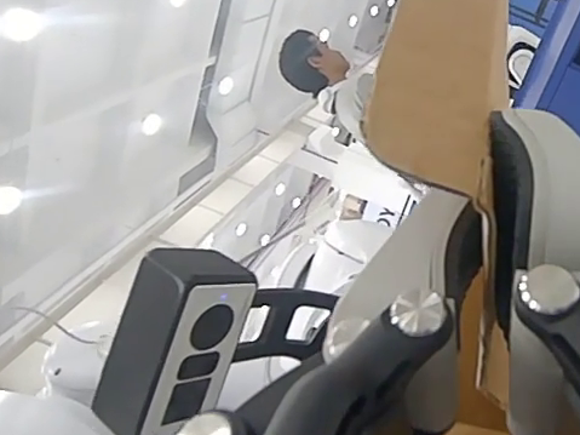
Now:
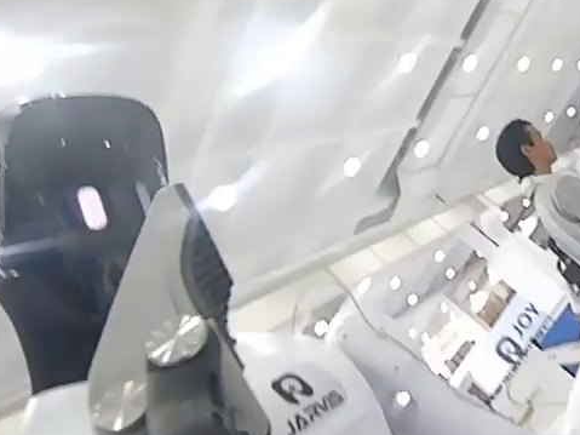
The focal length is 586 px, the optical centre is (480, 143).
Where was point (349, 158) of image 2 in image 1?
[145, 115]
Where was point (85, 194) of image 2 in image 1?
out of view
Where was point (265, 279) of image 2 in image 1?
[93, 269]
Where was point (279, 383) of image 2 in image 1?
out of view
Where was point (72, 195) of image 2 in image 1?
out of view
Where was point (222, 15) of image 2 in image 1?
out of view
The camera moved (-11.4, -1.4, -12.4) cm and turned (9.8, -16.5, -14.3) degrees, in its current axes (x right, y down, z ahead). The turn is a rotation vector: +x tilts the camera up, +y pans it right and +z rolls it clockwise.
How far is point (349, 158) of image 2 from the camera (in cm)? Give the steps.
Match in image 1: (145, 115)
Lens distortion: too large to triangulate
Estimated depth ~ 590.3 cm
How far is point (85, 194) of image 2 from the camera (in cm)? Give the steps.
Match in image 1: out of view, so can't triangulate
Estimated depth ~ 48.4 cm
